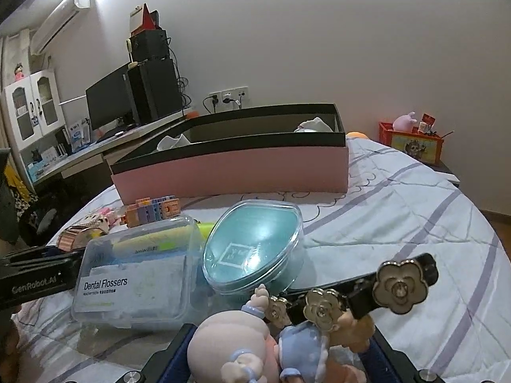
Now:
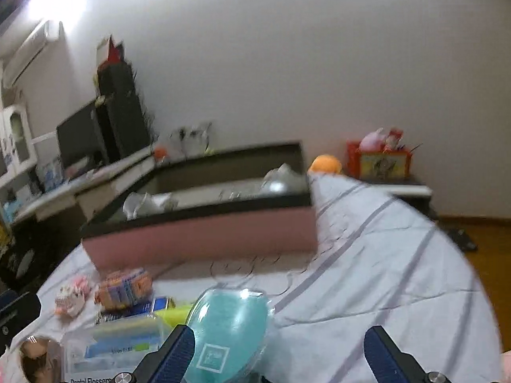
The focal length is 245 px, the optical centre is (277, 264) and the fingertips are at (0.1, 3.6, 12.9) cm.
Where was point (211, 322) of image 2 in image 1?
[238, 227]
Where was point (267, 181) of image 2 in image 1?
[301, 128]
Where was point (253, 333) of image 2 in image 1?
[280, 237]
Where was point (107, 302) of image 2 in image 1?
[134, 222]
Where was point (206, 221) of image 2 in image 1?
[238, 154]
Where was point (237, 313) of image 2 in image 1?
[265, 220]
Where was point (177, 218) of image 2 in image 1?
[209, 151]
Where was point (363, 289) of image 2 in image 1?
[389, 224]
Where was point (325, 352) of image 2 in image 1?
[350, 271]
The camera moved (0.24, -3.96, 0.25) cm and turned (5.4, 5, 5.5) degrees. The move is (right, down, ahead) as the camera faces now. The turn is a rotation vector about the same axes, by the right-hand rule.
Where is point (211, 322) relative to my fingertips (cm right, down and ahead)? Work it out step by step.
Same point in image 1: (238, 227)
Lens distortion: small
Corrected for the turn = (238, 227) rotated by (-5.4, -5, -5.5) degrees = (214, 255)
Disparity in y = 255 - 322 = -67 px
Pixels from centre = 255 - 264 = -9 px
Depth = (focal length * move down - pixels from centre * move ahead) / disparity = (245 * (-3.96) - (-9) * 0.25) / (-67) = (-970.2 - (-2.25)) / (-67) = -967.95 / (-67) = 14.4 cm
Right of the camera: about -4.0 cm
Down from the camera: about 3.6 cm
Offset = (right, down, depth) - fingertips = (-4.0, 3.6, 14.4) - (0.1, 3.6, 12.9) = (-4.1, 0.0, 1.5) cm
Would the fingertips close on that exact spot? maybe
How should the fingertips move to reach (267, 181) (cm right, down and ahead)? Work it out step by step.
Same point in image 1: (301, 128)
Lens distortion: too large to triangulate
Depth: about 25.3 cm
Right of the camera: about -1.0 cm
Down from the camera: about -8.9 cm
Offset = (right, down, depth) - fingertips = (-1.0, -8.9, 25.3) - (0.1, 3.6, 12.9) = (-1.1, -12.5, 12.4) cm
Would the fingertips close on that exact spot? no
